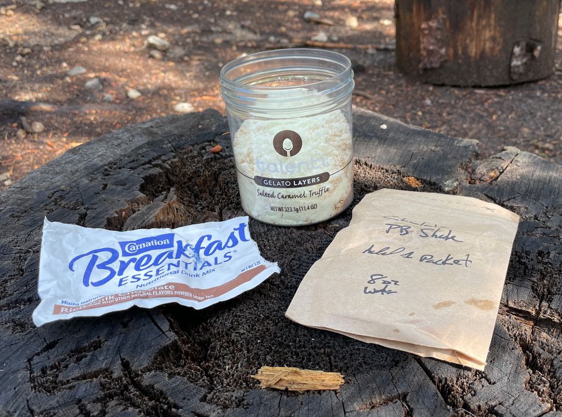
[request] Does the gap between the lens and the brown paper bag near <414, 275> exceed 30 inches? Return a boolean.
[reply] False
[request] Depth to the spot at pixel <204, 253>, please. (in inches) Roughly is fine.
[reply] 20 inches.
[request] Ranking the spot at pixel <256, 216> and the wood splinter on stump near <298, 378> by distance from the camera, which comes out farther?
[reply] The spot at pixel <256, 216>.
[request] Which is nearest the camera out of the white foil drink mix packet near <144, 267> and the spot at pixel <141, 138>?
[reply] The white foil drink mix packet near <144, 267>.
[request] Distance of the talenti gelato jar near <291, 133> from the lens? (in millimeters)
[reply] 513 millimeters.
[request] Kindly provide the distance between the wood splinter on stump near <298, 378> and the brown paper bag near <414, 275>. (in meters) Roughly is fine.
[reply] 0.10 meters.
